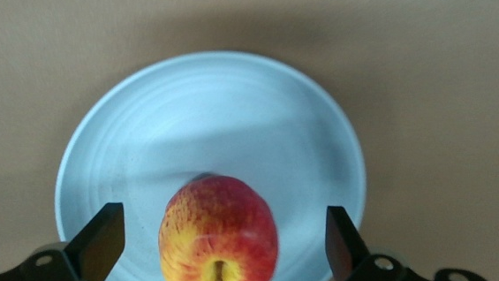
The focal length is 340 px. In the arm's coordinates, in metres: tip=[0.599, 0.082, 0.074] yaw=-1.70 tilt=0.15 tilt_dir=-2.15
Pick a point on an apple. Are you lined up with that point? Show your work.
Apple: at (218, 236)
Going straight down, the gripper lands at: (220, 190)
Error right in the image ≈ -0.003 m
Error up in the image ≈ -0.016 m
Image right, in the arm's axes = (cos(yaw), sin(yaw)) = (cos(-1.70), sin(-1.70)) = (-0.129, -0.992)
Image up, in the arm's axes = (-sin(yaw), cos(yaw)) = (0.992, -0.129)
Move = error right × image right + error up × image up = -0.003 × (-0.129, -0.992) + (-0.016) × (0.992, -0.129) = (-0.015, 0.005) m
Goal = tip + move = (0.599, 0.082) + (-0.015, 0.005) = (0.584, 0.087) m
Distance to move = √((-0.015)² + 0.005²) = 0.016 m
Lined up (within 0.02 m)? 0.016 < 0.02, so yes
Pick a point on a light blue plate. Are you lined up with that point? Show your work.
Light blue plate: at (239, 115)
Going straight down, the gripper lands at: (220, 190)
Error right in the image ≈ 0.016 m
Error up in the image ≈ 0.038 m
Image right, in the arm's axes = (cos(yaw), sin(yaw)) = (cos(-1.70), sin(-1.70)) = (-0.129, -0.992)
Image up, in the arm's axes = (-sin(yaw), cos(yaw)) = (0.992, -0.129)
Move = error right × image right + error up × image up = 0.016 × (-0.129, -0.992) + 0.038 × (0.992, -0.129) = (0.036, -0.021) m
Goal = tip + move = (0.599, 0.082) + (0.036, -0.021) = (0.635, 0.061) m
Distance to move = √(0.036² + (-0.021)²) = 0.042 m
Lined up (within 0.02 m)? 0.042 ≥ 0.02, so no
